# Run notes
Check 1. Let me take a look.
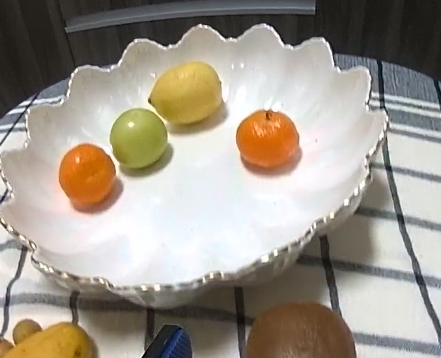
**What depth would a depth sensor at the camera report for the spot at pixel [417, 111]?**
Seen from the camera, the spot at pixel [417, 111] lies at a depth of 14.0 inches.

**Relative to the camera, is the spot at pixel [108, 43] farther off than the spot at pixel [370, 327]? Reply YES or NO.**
YES.

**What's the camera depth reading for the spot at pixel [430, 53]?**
From the viewpoint of this photo, the spot at pixel [430, 53] is 29.8 inches away.

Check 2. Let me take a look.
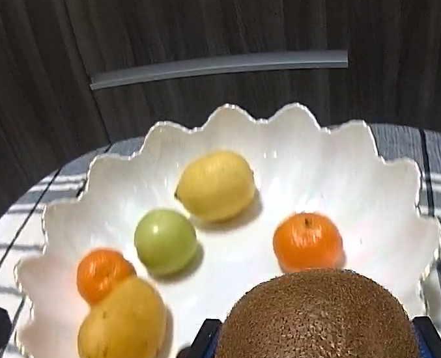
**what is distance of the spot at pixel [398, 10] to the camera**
From the lens, the spot at pixel [398, 10] is about 25.3 inches away.

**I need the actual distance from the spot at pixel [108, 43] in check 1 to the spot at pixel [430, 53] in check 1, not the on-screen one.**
The segment joining the spot at pixel [108, 43] in check 1 and the spot at pixel [430, 53] in check 1 has a length of 28.8 inches.

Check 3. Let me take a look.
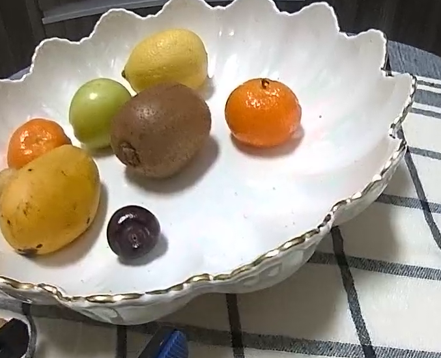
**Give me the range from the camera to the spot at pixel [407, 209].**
Measured from the camera, the spot at pixel [407, 209] is 8.5 inches away.

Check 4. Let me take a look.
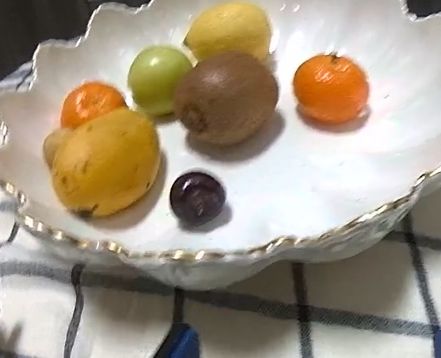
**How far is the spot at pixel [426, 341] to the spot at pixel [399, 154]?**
The spot at pixel [399, 154] lies at a distance from the spot at pixel [426, 341] of about 4.1 inches.

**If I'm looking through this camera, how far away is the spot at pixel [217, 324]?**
Relative to the camera, the spot at pixel [217, 324] sits at a depth of 6.7 inches.

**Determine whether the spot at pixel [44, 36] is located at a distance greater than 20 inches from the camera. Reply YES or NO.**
YES.

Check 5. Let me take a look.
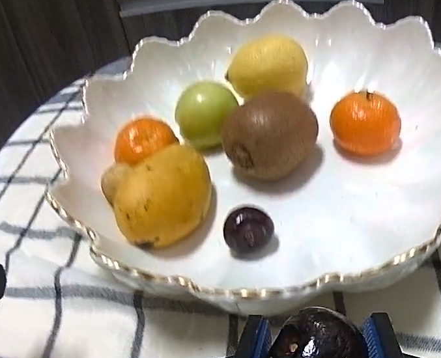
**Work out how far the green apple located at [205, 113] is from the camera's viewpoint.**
Seen from the camera, the green apple located at [205, 113] lies at a depth of 10.9 inches.

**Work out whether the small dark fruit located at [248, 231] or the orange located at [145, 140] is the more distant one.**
Between the orange located at [145, 140] and the small dark fruit located at [248, 231], the one that lies farther from the camera is the orange.

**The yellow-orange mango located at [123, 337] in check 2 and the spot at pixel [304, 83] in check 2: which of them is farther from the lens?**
Of the yellow-orange mango located at [123, 337] in check 2 and the spot at pixel [304, 83] in check 2, the one sitting further away is the spot at pixel [304, 83] in check 2.

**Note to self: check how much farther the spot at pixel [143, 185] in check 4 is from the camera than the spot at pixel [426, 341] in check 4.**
The spot at pixel [143, 185] in check 4 is farther from the camera than the spot at pixel [426, 341] in check 4 by 2.6 inches.

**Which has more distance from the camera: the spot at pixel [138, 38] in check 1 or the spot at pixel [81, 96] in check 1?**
Out of the spot at pixel [81, 96] in check 1 and the spot at pixel [138, 38] in check 1, the one further from the camera is the spot at pixel [138, 38] in check 1.

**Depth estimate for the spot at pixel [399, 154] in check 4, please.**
The depth at the spot at pixel [399, 154] in check 4 is 8.0 inches.

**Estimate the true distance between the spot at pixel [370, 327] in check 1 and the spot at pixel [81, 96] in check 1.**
The spot at pixel [370, 327] in check 1 and the spot at pixel [81, 96] in check 1 are 12.1 inches apart.

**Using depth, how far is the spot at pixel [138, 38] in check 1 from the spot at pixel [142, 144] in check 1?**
Between the spot at pixel [138, 38] in check 1 and the spot at pixel [142, 144] in check 1, the distance is 25.8 inches.

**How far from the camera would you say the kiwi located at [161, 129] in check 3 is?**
The image puts the kiwi located at [161, 129] in check 3 at a depth of 8.7 inches.

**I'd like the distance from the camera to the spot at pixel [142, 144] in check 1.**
The depth at the spot at pixel [142, 144] in check 1 is 12.3 inches.

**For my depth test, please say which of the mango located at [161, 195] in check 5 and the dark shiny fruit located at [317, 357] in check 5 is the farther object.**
Of the mango located at [161, 195] in check 5 and the dark shiny fruit located at [317, 357] in check 5, the one farther from the camera is the mango.

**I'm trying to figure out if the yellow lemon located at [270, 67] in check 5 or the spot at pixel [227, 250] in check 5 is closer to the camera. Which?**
Between the yellow lemon located at [270, 67] in check 5 and the spot at pixel [227, 250] in check 5, the lens is nearest to the spot at pixel [227, 250] in check 5.

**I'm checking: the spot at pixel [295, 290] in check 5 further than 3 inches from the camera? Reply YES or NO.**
YES.

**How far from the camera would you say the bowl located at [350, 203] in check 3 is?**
From the lens, the bowl located at [350, 203] in check 3 is about 5.8 inches away.

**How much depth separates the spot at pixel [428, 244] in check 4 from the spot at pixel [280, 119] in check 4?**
Seen from the camera, the spot at pixel [280, 119] in check 4 lies further off than the spot at pixel [428, 244] in check 4 by about 3.0 inches.

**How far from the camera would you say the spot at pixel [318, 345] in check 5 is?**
Seen from the camera, the spot at pixel [318, 345] in check 5 lies at a depth of 3.9 inches.

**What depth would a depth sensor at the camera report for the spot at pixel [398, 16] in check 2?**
From the lens, the spot at pixel [398, 16] in check 2 is about 25.5 inches away.

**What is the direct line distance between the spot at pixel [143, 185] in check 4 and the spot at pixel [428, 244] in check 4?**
In the real scene, the spot at pixel [143, 185] in check 4 and the spot at pixel [428, 244] in check 4 are separated by 5.9 inches, point to point.

